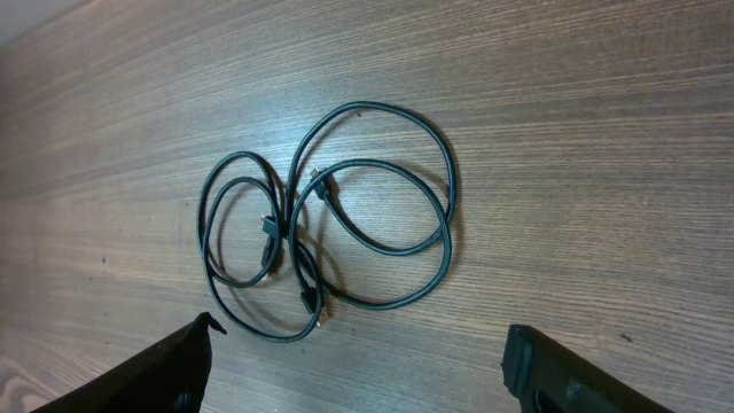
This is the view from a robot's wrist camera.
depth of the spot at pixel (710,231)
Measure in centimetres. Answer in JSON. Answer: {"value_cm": 20.6}
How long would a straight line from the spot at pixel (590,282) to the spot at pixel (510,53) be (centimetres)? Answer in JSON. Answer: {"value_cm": 16.1}
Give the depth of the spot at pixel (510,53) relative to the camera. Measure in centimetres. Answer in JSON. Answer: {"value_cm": 25.5}
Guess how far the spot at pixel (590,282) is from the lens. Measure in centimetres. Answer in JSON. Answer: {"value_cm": 23.3}
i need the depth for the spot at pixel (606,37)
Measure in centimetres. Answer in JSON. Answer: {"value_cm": 22.9}
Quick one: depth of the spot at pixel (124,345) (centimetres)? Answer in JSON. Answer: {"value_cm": 47.9}
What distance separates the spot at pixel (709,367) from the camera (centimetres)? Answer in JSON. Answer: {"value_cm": 20.6}
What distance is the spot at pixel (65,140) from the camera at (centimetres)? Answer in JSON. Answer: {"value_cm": 55.0}
